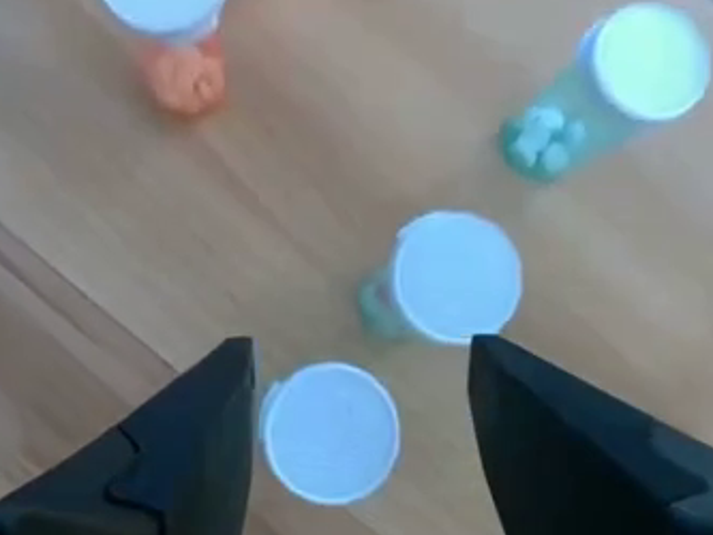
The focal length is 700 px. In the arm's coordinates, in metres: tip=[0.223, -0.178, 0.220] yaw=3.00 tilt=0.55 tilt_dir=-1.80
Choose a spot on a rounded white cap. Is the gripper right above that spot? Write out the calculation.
Rounded white cap: at (457, 262)
Where the gripper would land: (329, 368)
Gap right in the image ≈ 0.020 m
Gap up in the image ≈ 0.020 m
Image right, in the arm's axes = (cos(yaw), sin(yaw)) = (cos(3.00), sin(3.00)) = (-0.990, 0.141)
Image up, in the arm's axes = (-sin(yaw), cos(yaw)) = (-0.141, -0.990)
Move = gap right * image right + gap up * image up = 0.020 * (-0.990, 0.141) + 0.020 * (-0.141, -0.990) = (-0.023, -0.017) m
Goal = tip + move = (0.223, -0.178) + (-0.023, -0.017) = (0.200, -0.195) m
Length of the move = sqrt((-0.023)^2 + (-0.017)^2) = 0.029 m
Lined up (within 0.02 m)? 0.029 >= 0.02, so no
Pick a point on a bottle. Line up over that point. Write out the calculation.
Bottle: at (632, 82)
Where the gripper would land: (329, 368)
Gap right in the image ≈ 0.059 m
Gap up in the image ≈ 0.059 m
Image right, in the arm's axes = (cos(yaw), sin(yaw)) = (cos(3.00), sin(3.00)) = (-0.990, 0.141)
Image up, in the arm's axes = (-sin(yaw), cos(yaw)) = (-0.141, -0.990)
Move = gap right * image right + gap up * image up = 0.059 * (-0.990, 0.141) + 0.059 * (-0.141, -0.990) = (-0.067, -0.050) m
Goal = tip + move = (0.223, -0.178) + (-0.067, -0.050) = (0.156, -0.228) m
Length of the move = sqrt((-0.067)^2 + (-0.050)^2) = 0.084 m
Lined up before the move (within 0.02 m)? 0.084 >= 0.02, so no
